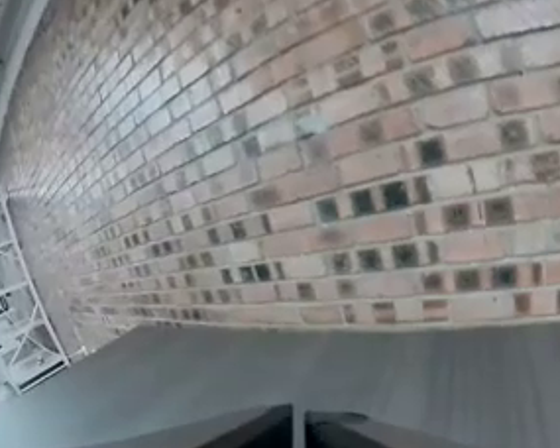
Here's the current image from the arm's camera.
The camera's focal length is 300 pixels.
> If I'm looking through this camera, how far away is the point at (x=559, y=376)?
0.253 m.
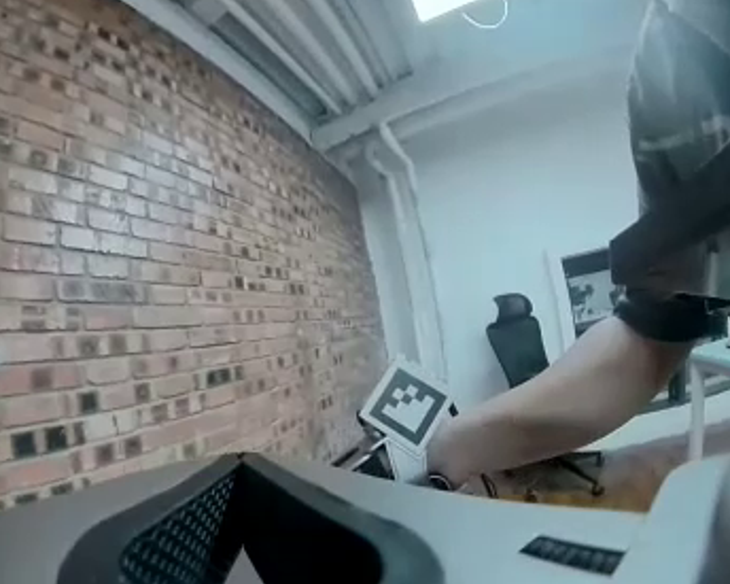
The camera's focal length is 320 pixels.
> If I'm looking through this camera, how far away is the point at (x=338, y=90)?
2.087 m.
